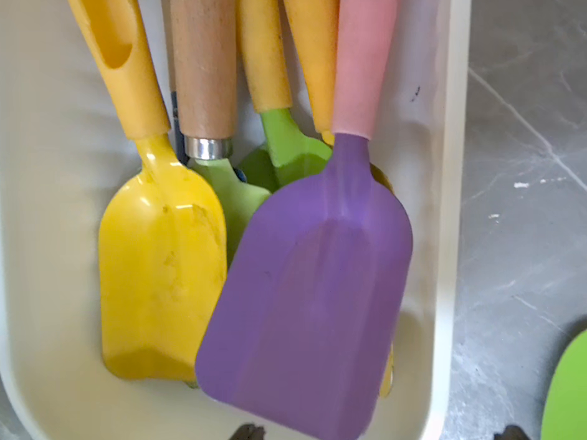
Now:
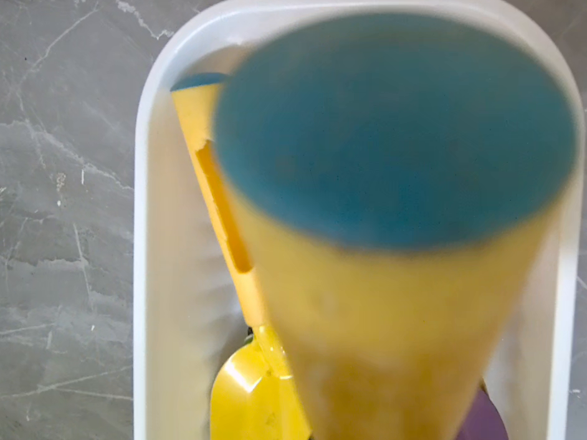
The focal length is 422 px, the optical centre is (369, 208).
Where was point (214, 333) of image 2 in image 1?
[101, 164]
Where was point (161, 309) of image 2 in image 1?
[19, 104]
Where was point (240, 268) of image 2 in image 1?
[110, 63]
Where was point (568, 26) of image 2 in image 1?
out of view
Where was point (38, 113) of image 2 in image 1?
out of view
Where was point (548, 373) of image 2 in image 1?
[442, 120]
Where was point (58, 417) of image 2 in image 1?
out of view
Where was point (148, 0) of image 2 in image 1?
out of view
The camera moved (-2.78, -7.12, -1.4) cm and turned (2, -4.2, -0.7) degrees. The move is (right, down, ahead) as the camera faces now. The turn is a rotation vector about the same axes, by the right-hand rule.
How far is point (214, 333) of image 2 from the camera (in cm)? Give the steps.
Same point in image 1: (101, 164)
Lens distortion: small, but non-square pixels can throw off triangulation
Depth by eye ≈ 21.1 cm
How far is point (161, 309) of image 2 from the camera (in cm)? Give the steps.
Same point in image 1: (19, 104)
Lens distortion: small, but non-square pixels can throw off triangulation
Depth by eye ≈ 17.7 cm
